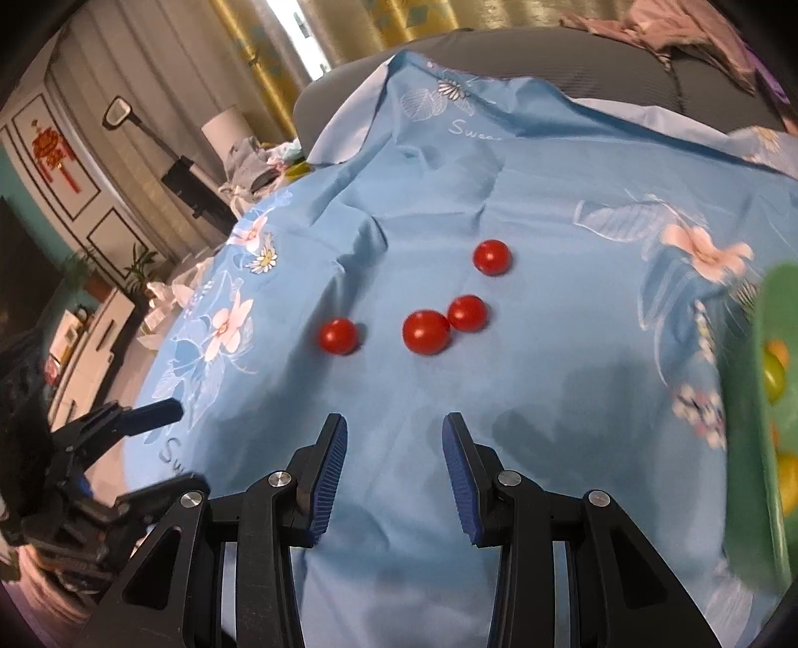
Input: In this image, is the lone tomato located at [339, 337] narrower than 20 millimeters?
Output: No.
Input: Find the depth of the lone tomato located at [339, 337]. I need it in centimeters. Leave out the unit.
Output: 22.6
